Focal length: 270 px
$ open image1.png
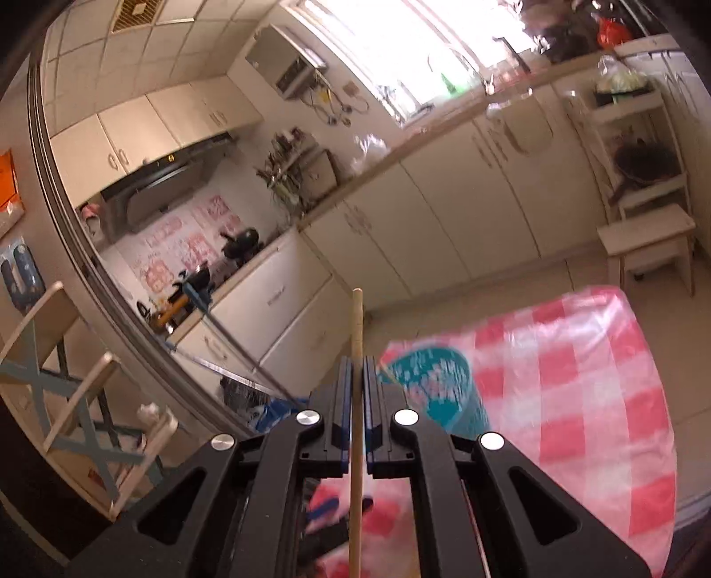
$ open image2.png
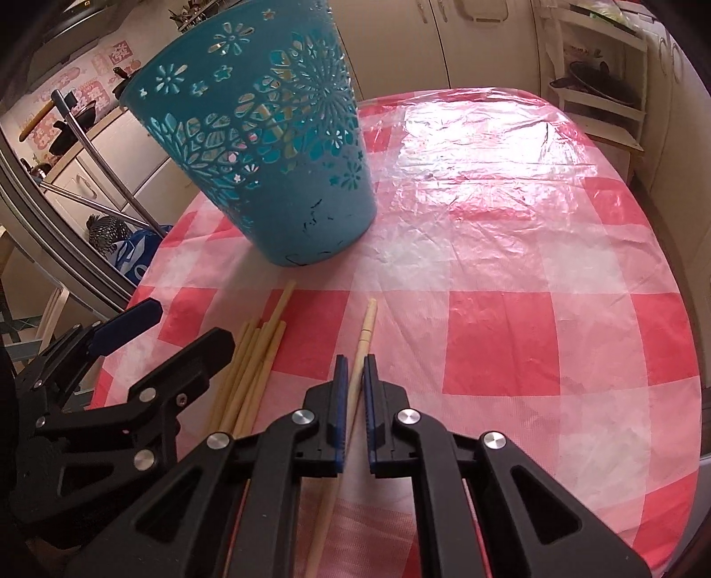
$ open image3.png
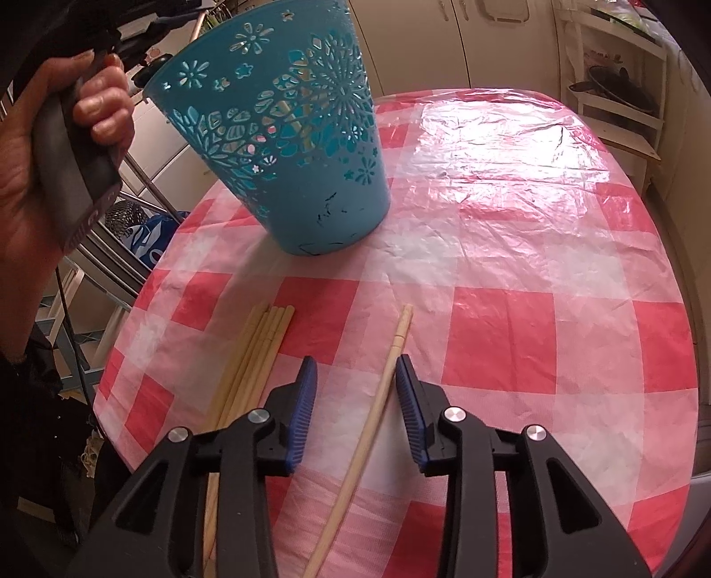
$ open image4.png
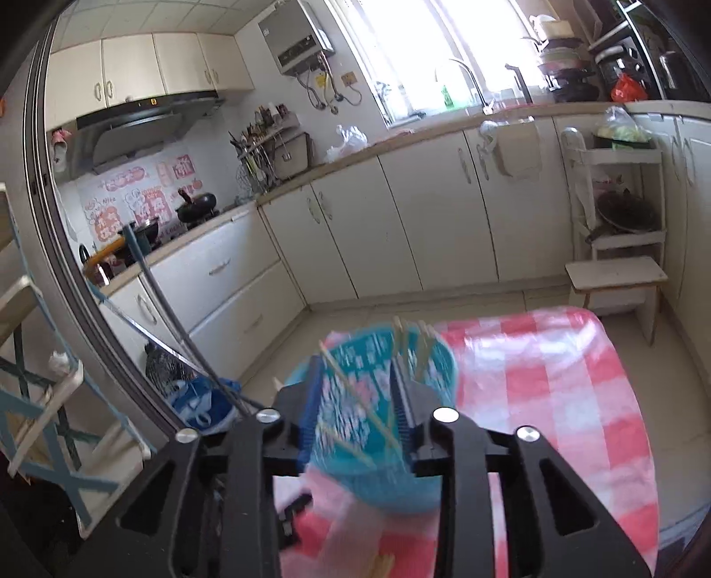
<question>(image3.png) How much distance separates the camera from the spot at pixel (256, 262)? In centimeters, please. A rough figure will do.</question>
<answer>21</answer>
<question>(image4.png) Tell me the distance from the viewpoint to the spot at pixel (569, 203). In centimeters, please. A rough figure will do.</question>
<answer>78</answer>
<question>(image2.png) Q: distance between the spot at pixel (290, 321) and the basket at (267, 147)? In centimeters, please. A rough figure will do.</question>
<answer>10</answer>
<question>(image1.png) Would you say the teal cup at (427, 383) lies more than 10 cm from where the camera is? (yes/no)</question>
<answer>yes</answer>
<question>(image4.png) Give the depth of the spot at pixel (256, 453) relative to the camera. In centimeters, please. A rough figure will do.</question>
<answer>6</answer>
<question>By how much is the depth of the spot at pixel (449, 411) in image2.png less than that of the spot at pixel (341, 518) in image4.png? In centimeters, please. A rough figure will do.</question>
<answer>11</answer>
